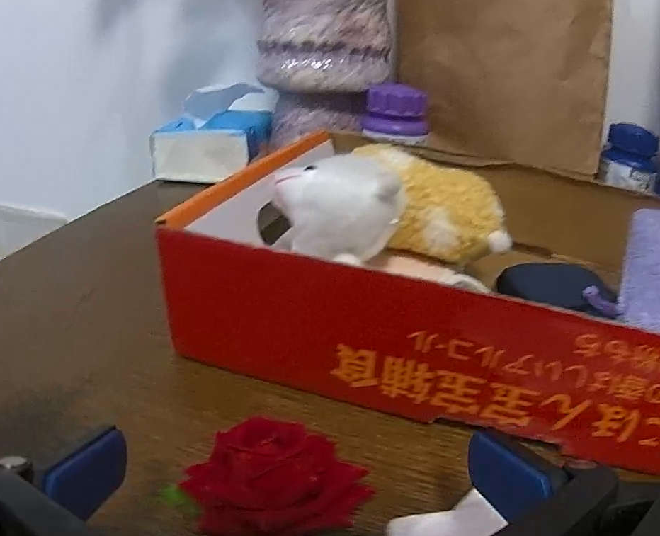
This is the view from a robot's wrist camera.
- Estimate the distance between the camera and the spot at pixel (420,423). Tell me briefly.
- Estimated at 21.6 cm.
- How far off is the spot at pixel (18,247) from whoever took this picture? Tell me briefly.
- 89.7 cm, roughly.
- In terms of depth, which comes first from the camera: the spot at pixel (493,112) or the spot at pixel (59,129)? Tell me briefly.
- The spot at pixel (493,112).
- Report the point-to-point distance between the spot at pixel (228,58) and the spot at pixel (420,423). Tell me briefly.
- Close to 53.9 cm.
- What distance is there between the spot at pixel (59,129) and the spot at pixel (405,397)? Tell me briefly.
- Roughly 76.8 cm in a straight line.
- Where along the depth axis is the spot at pixel (473,413), counting from the camera? Answer in a sentence.
- It's roughly 20.4 cm from the lens.
